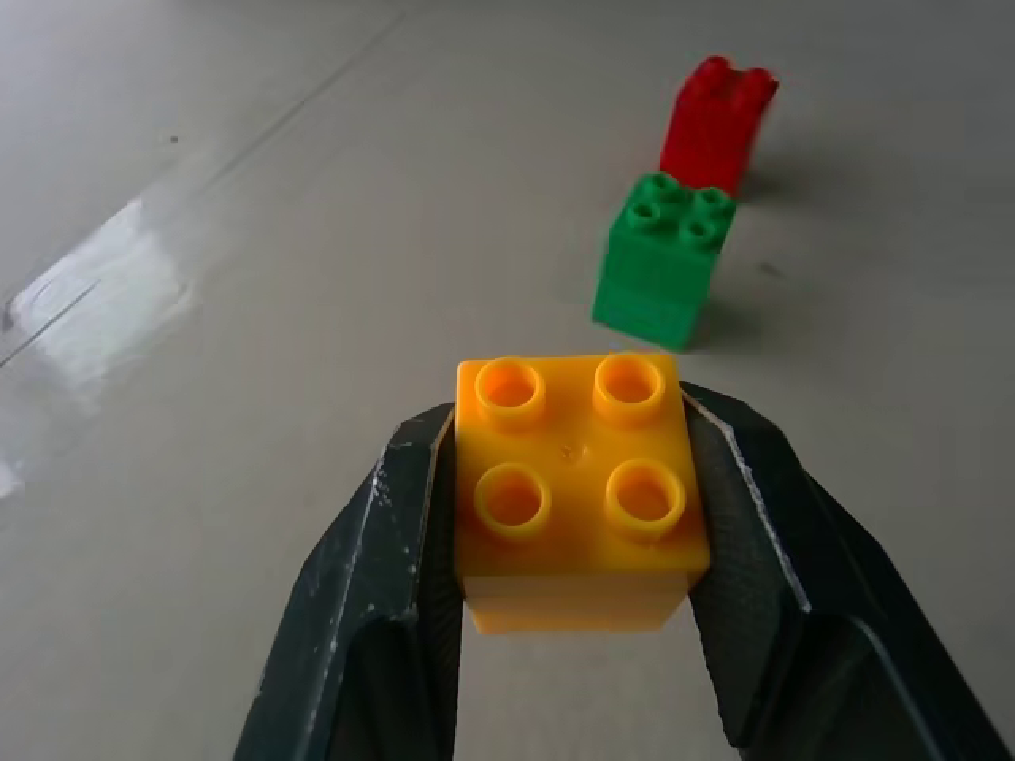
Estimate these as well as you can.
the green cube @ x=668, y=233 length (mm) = 46
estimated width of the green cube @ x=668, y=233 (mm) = 30
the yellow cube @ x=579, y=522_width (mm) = 31
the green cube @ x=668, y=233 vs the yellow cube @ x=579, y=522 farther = green cube
